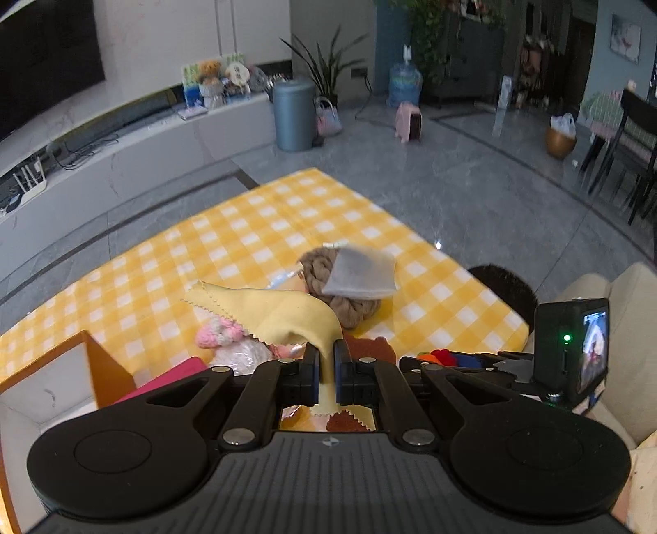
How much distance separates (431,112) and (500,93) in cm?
142.8

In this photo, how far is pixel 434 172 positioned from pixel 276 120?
36.70 inches

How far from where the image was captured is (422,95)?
7.883 feet

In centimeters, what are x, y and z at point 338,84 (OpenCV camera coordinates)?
(5.8, -147.0, 206.0)

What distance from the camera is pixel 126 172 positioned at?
4.324ft

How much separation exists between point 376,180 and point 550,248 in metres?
0.903

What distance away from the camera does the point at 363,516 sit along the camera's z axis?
4.3 cm

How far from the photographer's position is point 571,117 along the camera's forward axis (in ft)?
5.366

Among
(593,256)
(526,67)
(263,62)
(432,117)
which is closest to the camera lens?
(593,256)

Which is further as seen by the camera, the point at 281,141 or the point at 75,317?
the point at 281,141

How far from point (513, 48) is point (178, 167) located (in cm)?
384.7

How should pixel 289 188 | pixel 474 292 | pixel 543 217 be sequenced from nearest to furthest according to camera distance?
pixel 474 292 → pixel 289 188 → pixel 543 217

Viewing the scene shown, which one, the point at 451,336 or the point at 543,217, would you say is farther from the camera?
the point at 543,217

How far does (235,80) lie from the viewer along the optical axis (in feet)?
4.951

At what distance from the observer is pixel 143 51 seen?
1.118m

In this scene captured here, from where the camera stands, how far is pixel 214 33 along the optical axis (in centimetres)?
129.4

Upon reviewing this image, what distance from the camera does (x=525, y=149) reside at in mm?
1907

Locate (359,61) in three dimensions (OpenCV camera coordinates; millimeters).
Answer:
(218, -1588, 1890)

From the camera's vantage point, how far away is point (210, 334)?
1.074ft

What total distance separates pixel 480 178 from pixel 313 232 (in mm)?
1386

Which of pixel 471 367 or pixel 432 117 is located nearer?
pixel 471 367

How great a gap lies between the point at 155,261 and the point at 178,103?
153.2cm

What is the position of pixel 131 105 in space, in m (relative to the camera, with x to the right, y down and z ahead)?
(-1.149, -0.973, 1.293)
